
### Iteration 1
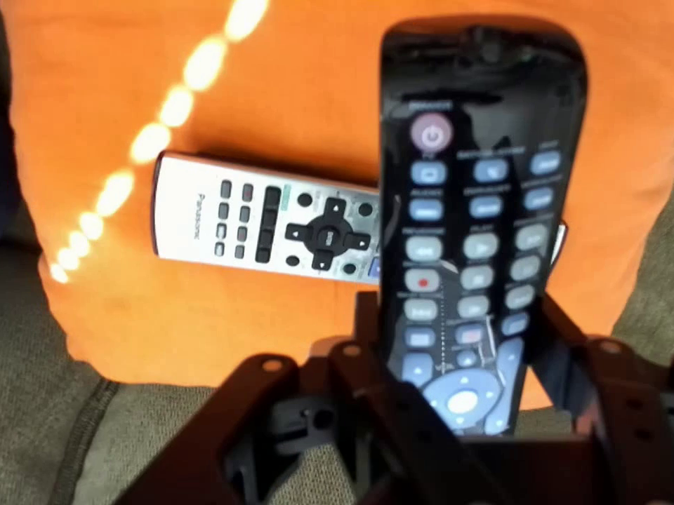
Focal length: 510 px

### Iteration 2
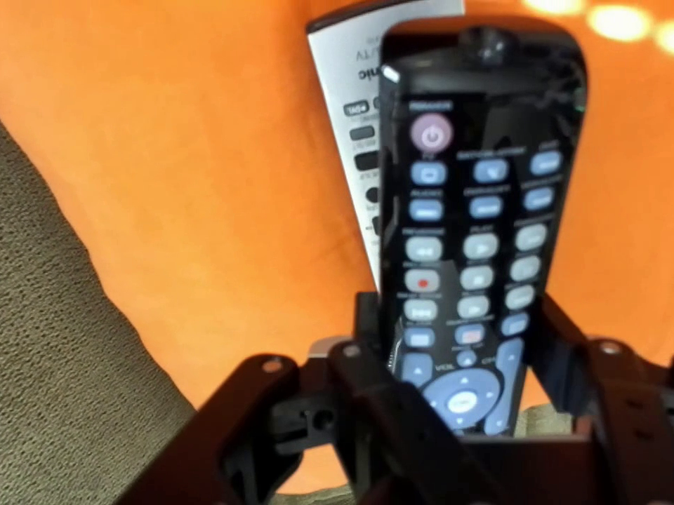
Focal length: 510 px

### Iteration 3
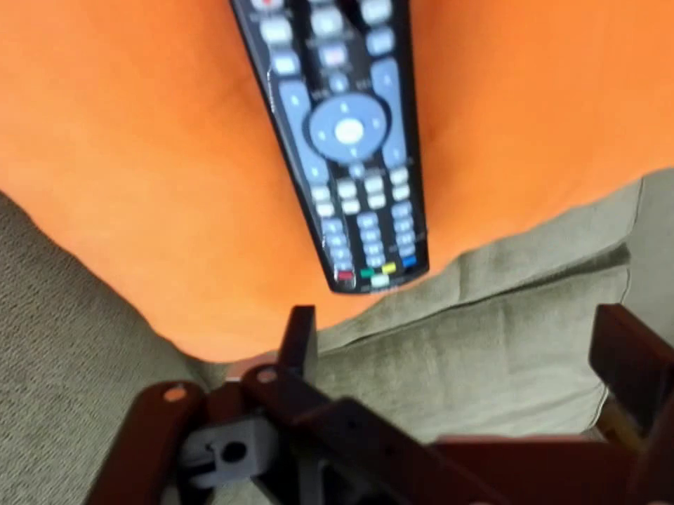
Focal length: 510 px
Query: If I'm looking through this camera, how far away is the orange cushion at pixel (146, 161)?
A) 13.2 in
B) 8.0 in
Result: B)
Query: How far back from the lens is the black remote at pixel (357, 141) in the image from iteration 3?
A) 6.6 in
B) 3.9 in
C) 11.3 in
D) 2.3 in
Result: A)
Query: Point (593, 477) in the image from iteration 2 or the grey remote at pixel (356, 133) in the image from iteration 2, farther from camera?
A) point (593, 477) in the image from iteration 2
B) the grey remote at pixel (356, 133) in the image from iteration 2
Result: B)
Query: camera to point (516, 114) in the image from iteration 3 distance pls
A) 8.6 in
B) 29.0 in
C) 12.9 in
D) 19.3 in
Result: A)
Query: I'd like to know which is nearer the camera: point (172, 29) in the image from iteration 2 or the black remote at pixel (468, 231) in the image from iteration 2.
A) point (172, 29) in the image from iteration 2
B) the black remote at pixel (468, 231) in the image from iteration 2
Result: B)
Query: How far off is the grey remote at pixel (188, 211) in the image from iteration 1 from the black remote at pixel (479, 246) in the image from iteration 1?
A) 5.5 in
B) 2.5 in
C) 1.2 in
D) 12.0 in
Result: A)
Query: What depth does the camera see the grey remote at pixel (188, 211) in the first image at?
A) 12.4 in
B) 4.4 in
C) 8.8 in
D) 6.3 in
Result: C)
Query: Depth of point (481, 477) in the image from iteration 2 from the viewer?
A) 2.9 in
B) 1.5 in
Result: A)
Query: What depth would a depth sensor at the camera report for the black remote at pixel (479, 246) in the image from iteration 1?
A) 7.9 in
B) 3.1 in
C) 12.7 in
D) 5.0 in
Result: D)
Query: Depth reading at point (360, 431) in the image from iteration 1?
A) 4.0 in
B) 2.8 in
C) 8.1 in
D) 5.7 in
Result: A)
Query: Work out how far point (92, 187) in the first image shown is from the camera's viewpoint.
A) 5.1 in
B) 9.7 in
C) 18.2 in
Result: B)
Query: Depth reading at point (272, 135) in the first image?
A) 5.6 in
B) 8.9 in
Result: B)
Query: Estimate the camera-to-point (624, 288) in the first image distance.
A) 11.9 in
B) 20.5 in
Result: A)
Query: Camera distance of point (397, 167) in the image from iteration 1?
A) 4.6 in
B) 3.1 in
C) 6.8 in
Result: A)
